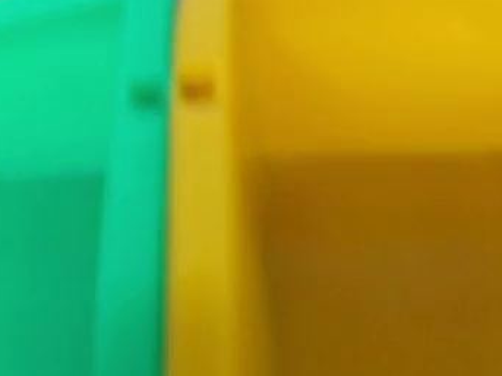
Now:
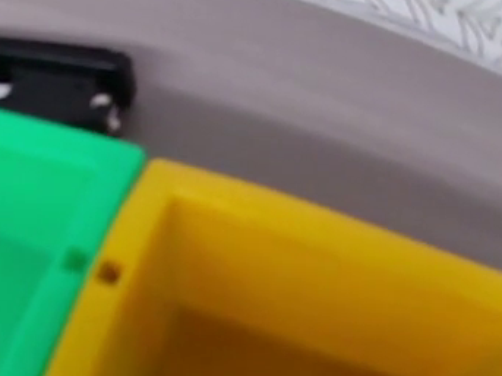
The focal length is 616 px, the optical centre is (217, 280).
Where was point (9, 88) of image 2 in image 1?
out of view
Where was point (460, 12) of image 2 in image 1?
out of view
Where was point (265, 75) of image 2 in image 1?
out of view
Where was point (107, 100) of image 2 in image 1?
out of view
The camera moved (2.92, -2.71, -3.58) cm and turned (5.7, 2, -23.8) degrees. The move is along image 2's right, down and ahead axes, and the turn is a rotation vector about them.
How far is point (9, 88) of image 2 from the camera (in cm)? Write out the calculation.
Match in image 1: out of view, so can't triangulate
Depth ≈ 23.0 cm
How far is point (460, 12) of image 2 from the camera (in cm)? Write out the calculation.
Match in image 1: out of view, so can't triangulate
Depth ≈ 28.2 cm
